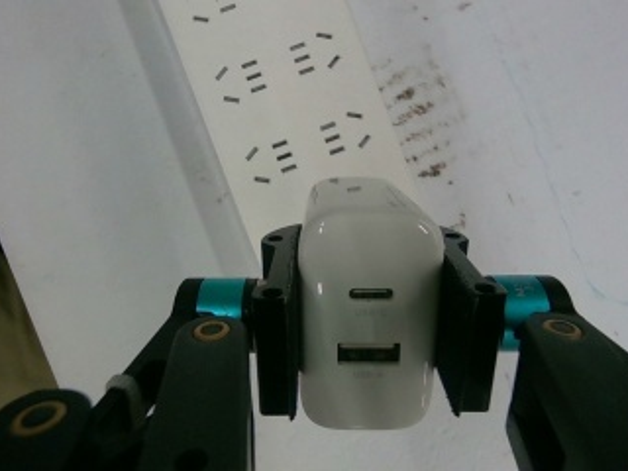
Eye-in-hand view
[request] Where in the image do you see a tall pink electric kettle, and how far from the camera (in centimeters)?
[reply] This photo doesn't show any tall pink electric kettle.
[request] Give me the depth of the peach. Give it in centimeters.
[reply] I can't spot any peach.
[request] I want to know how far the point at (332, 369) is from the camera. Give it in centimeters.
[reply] Roughly 9.0 centimeters
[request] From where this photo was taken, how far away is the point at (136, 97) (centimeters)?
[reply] Roughly 23.5 centimeters
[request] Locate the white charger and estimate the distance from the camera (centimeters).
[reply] (369, 324), 8.7 centimeters
